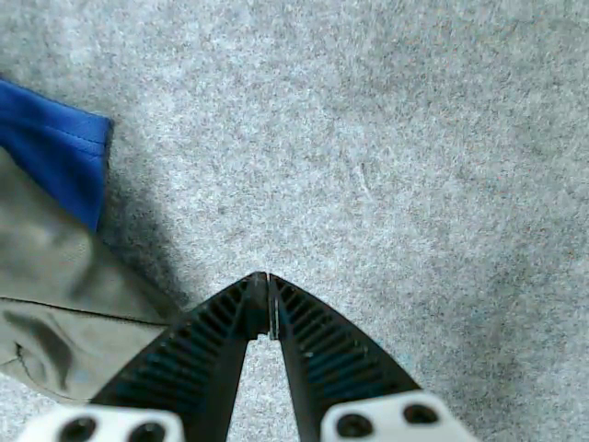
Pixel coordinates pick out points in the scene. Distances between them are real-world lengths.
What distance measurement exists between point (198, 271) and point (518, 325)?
17.0cm

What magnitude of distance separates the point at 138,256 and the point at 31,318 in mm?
56

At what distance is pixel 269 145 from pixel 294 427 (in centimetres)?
16.7

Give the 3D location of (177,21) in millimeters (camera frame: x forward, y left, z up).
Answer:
(184, 46, 85)

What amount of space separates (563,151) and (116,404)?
207 millimetres

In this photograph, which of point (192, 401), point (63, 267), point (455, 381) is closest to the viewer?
point (192, 401)

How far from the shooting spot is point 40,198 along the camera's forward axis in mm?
164

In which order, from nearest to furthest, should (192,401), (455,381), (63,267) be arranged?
(192,401)
(63,267)
(455,381)

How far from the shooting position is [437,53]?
0.183 m

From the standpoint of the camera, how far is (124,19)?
18.5cm

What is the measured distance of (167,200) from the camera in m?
0.209

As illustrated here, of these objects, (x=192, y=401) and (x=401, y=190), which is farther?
(x=401, y=190)

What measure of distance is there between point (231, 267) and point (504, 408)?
0.173 metres

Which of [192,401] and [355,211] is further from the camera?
[355,211]

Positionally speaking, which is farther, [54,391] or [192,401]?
[54,391]

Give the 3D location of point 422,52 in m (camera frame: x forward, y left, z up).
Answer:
(0.183, -0.061, 0.071)

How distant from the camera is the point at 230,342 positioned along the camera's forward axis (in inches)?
4.04

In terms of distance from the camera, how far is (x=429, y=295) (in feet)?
0.714

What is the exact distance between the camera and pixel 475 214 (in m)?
0.203

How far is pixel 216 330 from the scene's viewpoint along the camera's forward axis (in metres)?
0.106

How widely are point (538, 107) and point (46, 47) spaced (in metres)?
0.223

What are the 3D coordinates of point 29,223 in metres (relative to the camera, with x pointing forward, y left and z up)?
(0.162, 0.097, -0.003)

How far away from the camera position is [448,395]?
237 mm
